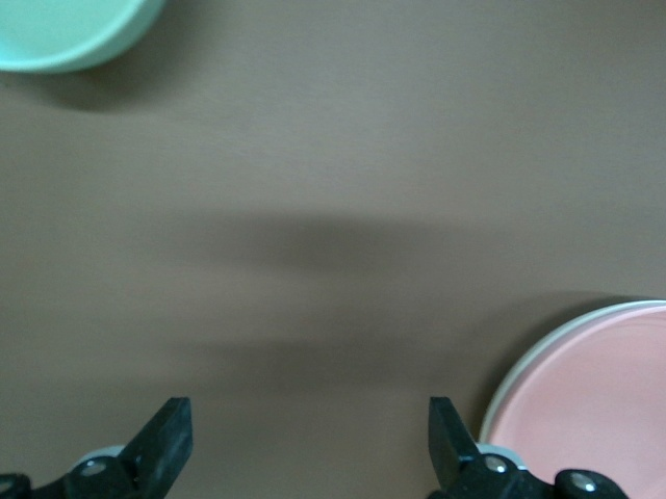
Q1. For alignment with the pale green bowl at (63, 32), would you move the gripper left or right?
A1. Left

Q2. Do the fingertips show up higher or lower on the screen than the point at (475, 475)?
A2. Higher

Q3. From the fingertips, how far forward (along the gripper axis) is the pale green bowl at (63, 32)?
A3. 0.05 metres

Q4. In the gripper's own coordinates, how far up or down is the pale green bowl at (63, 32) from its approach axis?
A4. 0.17 metres up

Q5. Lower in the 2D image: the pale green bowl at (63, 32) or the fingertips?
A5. The fingertips

